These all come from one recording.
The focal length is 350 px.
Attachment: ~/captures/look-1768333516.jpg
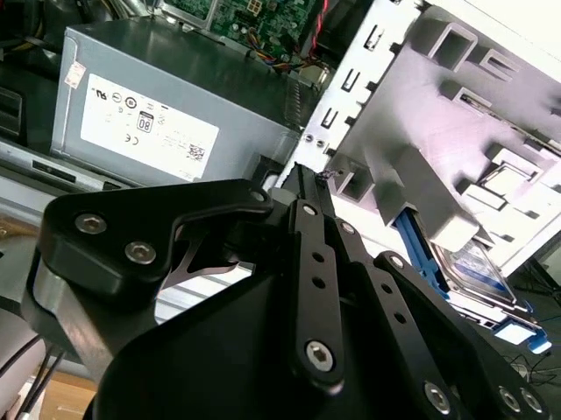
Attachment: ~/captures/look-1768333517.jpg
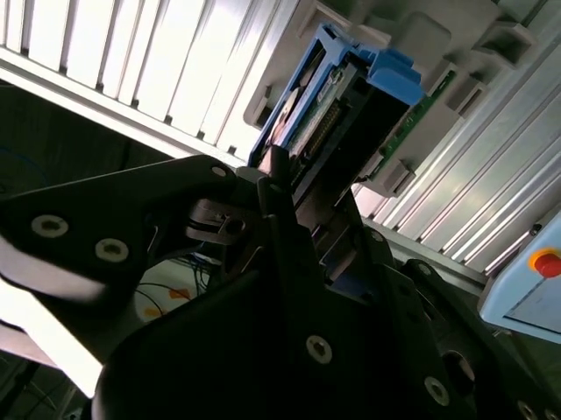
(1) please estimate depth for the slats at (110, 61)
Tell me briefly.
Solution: The slats at (110, 61) sits about 14.3 in away.
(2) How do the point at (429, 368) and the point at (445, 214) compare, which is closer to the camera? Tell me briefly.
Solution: The point at (429, 368) is nearer the lens.
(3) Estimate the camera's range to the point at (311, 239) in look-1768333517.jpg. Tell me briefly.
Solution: The depth is 3.8 in.
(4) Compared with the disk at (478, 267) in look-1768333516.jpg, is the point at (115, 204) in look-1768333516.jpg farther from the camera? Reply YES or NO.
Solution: NO
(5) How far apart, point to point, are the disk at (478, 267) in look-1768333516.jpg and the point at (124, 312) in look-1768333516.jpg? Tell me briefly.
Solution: About 13.5 in, straight-line.
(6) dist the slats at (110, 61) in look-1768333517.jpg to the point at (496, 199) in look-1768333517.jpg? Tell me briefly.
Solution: About 18.8 in, straight-line.
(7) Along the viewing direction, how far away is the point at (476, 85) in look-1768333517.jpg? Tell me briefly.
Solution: Somewhere near 13.1 in.
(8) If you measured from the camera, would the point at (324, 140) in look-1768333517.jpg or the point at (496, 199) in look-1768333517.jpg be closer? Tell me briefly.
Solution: The point at (324, 140) in look-1768333517.jpg is in front.
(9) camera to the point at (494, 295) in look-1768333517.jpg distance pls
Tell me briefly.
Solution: Approximately 18.2 in.
